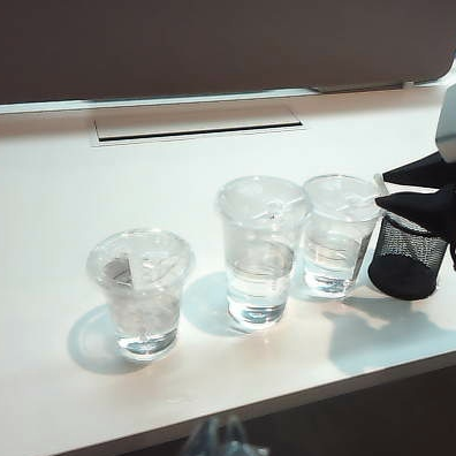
Figure out the distance from the fingertips to the tall cup @ <264, 210>. [metres] Answer in JSON.

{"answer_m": 0.405}

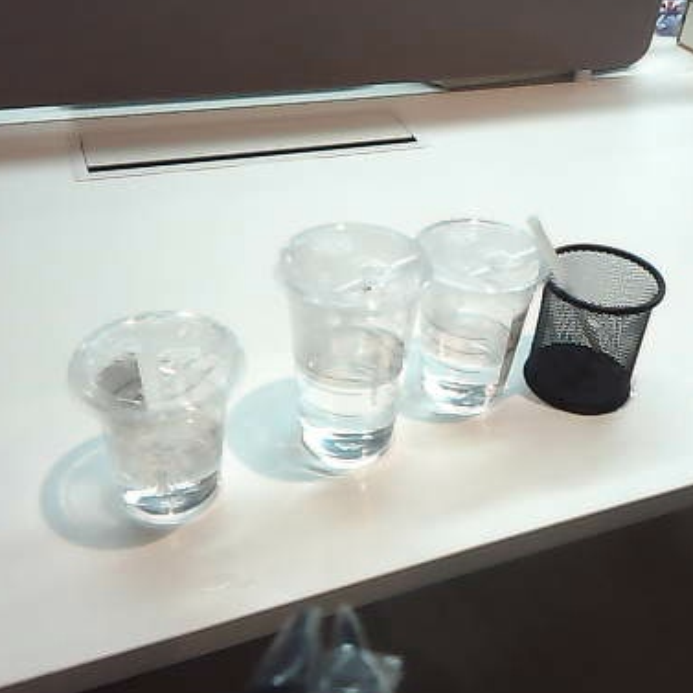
Figure out the distance from the fingertips to the tall cup @ <352, 276>. [metres] Answer in JSON.

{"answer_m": 0.406}

